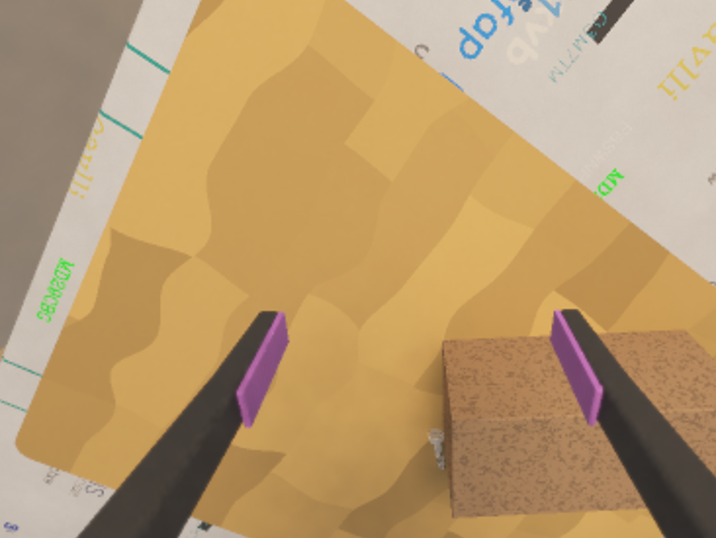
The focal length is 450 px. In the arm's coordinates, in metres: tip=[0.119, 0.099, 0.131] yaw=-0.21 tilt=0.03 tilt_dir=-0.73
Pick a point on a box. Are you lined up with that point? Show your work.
Box: at (546, 433)
Going straight down, the gripper lands at: (413, 192)
Offset right in the picture ≈ 0.059 m
Offset up in the picture ≈ -0.096 m
Picture right, in the arm's axes = (cos(yaw), sin(yaw)) = (cos(-0.21), sin(-0.21)) = (0.978, -0.208)
Picture up, in the arm's axes = (-sin(yaw), cos(yaw)) = (0.208, 0.978)
Move = offset right × picture right + offset up × picture up = 0.059 × (0.978, -0.208) + (-0.096) × (0.208, 0.978) = (0.038, -0.106) m
Goal = tip + move = (0.119, 0.099) + (0.038, -0.106) = (0.157, -0.007) m
Distance to move = √(0.038² + (-0.106)²) = 0.113 m
Lined up (within 0.02 m)? 0.113 ≥ 0.02, so no
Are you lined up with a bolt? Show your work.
Bolt: at (437, 437)
Going straight down, the gripper lands at: (413, 192)
Offset right in the picture ≈ 0.014 m
Offset up in the picture ≈ -0.155 m
Picture right, in the arm's axes = (cos(yaw), sin(yaw)) = (cos(-0.21), sin(-0.21)) = (0.978, -0.208)
Picture up, in the arm's axes = (-sin(yaw), cos(yaw)) = (0.208, 0.978)
Move = offset right × picture right + offset up × picture up = 0.014 × (0.978, -0.208) + (-0.155) × (0.208, 0.978) = (-0.019, -0.155) m
Goal = tip + move = (0.119, 0.099) + (-0.019, -0.155) = (0.100, -0.056) m
Distance to move = √((-0.019)² + (-0.155)²) = 0.156 m
Lined up (within 0.02 m)? 0.156 ≥ 0.02, so no
